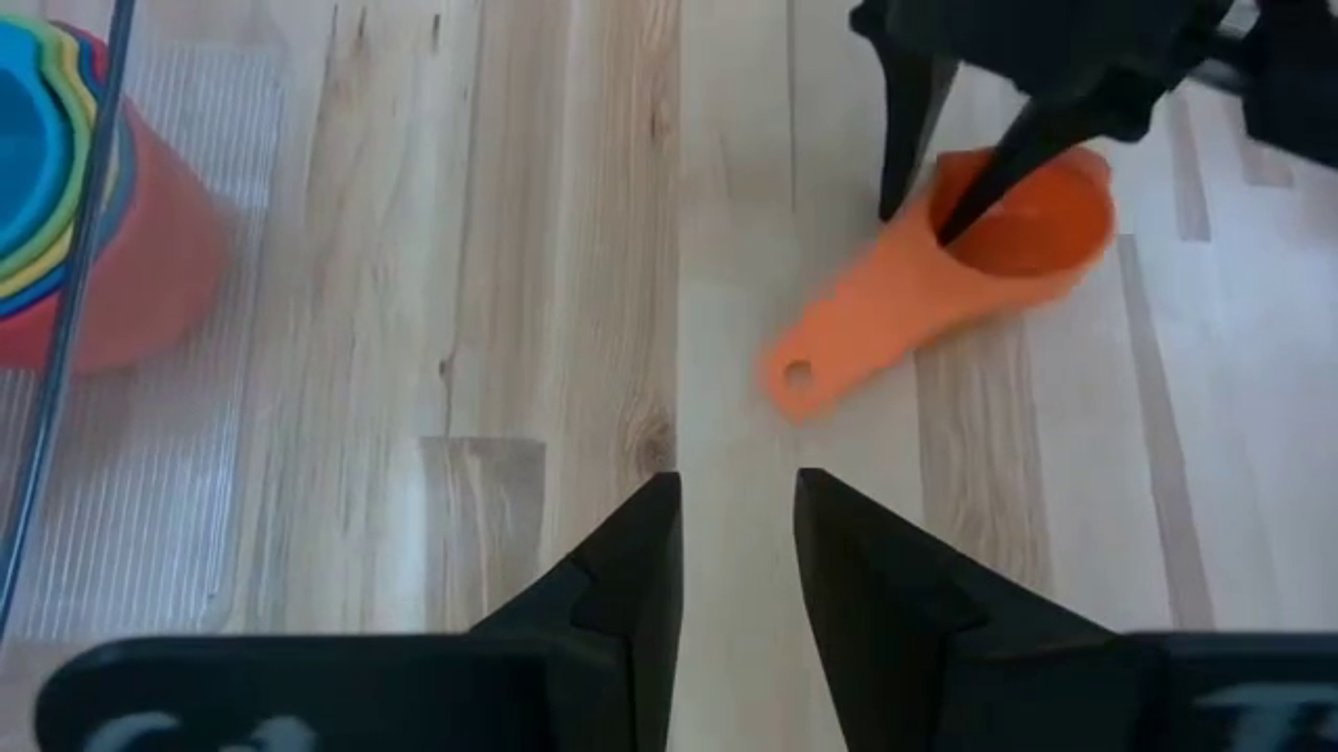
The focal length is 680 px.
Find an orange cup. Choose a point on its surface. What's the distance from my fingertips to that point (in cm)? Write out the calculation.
Where the fingertips would meet: at (738, 501), depth ≈ 11.0 cm
Orange cup: at (916, 289), depth ≈ 22.5 cm
Forward = object depth - fingertip depth = 22.5 - 11.0 = 11.5 cm
Right of the fingertips ≈ 7.0 cm
Down from the fingertips ≈ -5.0 cm
Distance = √(forward² + right² + down²) = √(11.5² + 7.0² + (-5.0)²) = 14.4 cm
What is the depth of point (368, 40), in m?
0.252
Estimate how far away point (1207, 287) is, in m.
0.269
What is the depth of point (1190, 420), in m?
0.255
